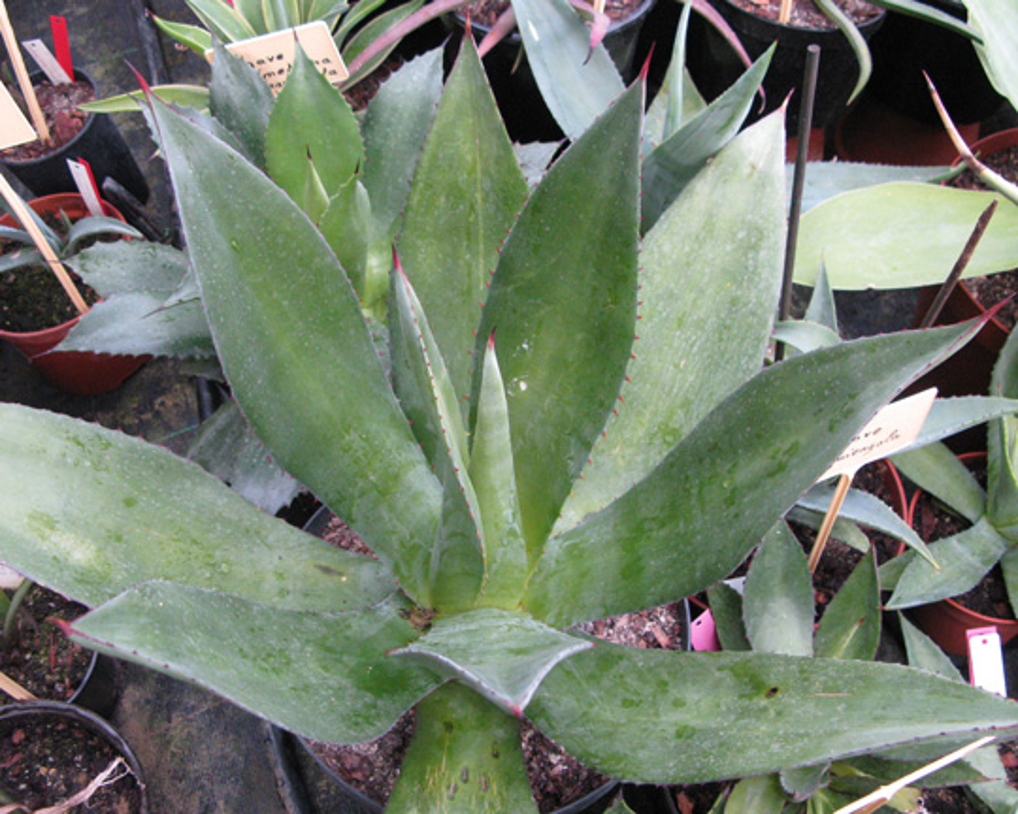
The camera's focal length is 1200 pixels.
Q1. The plant label stake at 870,451 is how far from the camera? [inches]
A1. Looks like 28.5in.

Q2. The leaf with spiny margin at 302,353 is how far from the camera? [inches]
A2. Looks like 26.4in.

Q3. The wooden stake at 828,520 is how far from the camera? [inches]
A3. Looks like 30.6in.

Q4. The pink plastic tag at 986,660 is how far from the camera? [inches]
A4. Looks like 32.1in.

Q5. The white plastic plant label at 283,53 is how far from the camera? [inches]
A5. Looks like 35.3in.

Q6. The spot at pixel 140,618 is how far from the camera? [inches]
A6. Looks like 21.2in.

Q7. Where along the depth axis is the spot at pixel 717,449, counting from the camera? [inches]
A7. Around 24.6in.

